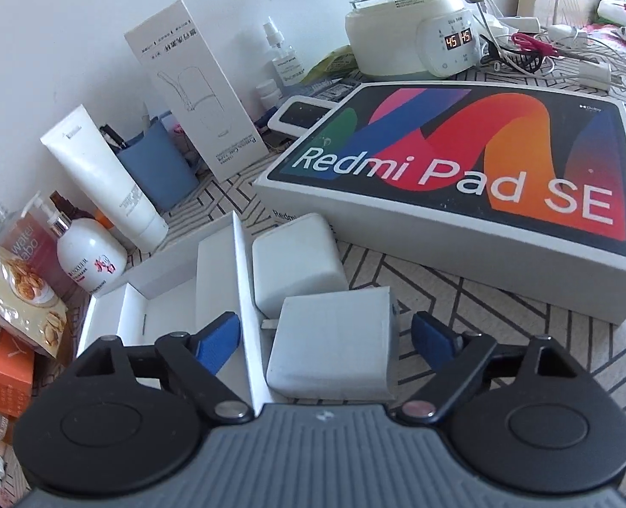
So how far away from us is point (494, 374) in this picture?
A) 8 mm
B) 17 mm
C) 37 mm
D) 80 mm
D)
Quick one: depth of point (485, 69)?
A) 550 mm
B) 312 mm
B)
Between point (493, 159) and point (468, 78), how much farther out is the latter?
A) 322 mm
B) 161 mm
B)
Can you tell how far point (69, 155) is from the camera?
A) 234 mm
B) 151 mm
A)
How far apart, point to point, are point (468, 78) and point (493, 159)?
A) 100 mm
B) 383 mm
C) 156 mm
D) 245 mm
D)
How much distance separates the camera from point (102, 307)?
A) 239 mm
B) 130 mm
A)
Depth of point (212, 333) from the viewer?
A) 120 mm
B) 218 mm
C) 65 mm
A)
What's the length of the vector from point (69, 155) to point (212, 333)?
A) 263 mm
B) 472 mm
C) 848 mm
D) 146 mm
A)
